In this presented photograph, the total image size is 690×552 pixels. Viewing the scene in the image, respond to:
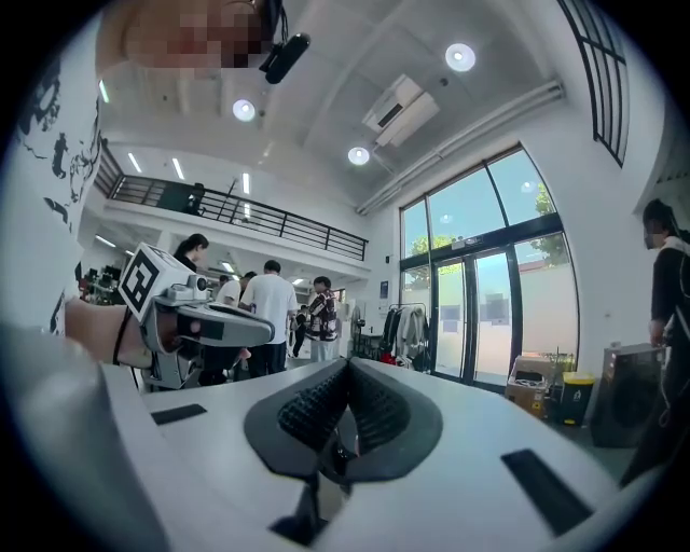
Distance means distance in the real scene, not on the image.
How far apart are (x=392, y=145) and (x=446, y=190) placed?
6.755 feet

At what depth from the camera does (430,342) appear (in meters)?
3.385

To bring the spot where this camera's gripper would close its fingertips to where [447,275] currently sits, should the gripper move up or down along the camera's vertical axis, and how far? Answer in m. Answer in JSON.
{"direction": "up", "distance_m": 0.180}

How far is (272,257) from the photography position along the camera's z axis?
14.797 ft

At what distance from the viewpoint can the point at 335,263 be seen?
5.303m

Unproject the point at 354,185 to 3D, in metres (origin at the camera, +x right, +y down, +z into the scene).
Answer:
(0.206, -3.692, 5.822)

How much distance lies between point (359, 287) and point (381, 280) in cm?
115.8

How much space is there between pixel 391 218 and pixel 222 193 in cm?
531.0

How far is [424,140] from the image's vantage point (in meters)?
3.593

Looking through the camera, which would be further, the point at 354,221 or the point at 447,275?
the point at 354,221

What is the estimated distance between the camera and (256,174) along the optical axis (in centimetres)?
439.0

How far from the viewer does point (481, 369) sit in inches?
94.36

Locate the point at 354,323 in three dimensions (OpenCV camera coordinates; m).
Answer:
(0.165, 1.344, 4.983)

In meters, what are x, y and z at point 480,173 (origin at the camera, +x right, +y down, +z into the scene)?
(3.232, -2.657, 2.930)

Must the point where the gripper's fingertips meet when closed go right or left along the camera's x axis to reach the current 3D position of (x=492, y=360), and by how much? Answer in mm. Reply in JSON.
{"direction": "right", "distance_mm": 2665}

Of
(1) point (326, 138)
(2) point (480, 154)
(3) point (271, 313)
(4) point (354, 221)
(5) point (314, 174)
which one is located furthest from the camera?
(4) point (354, 221)

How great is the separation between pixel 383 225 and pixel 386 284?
2.127 meters

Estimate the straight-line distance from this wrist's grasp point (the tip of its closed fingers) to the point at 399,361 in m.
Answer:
4.139

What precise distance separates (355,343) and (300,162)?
20.696 feet

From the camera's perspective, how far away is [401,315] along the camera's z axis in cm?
369.8

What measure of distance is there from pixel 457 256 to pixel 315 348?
3.510 m

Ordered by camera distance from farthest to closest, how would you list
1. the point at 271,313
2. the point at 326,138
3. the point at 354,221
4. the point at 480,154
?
the point at 354,221
the point at 326,138
the point at 480,154
the point at 271,313

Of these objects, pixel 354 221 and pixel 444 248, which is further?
pixel 354 221

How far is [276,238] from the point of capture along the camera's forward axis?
4.377 meters

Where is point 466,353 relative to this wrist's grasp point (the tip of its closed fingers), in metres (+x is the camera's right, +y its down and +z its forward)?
(2.394, 1.417, 2.640)

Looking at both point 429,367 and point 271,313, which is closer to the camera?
point 271,313

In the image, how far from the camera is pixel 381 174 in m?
5.285
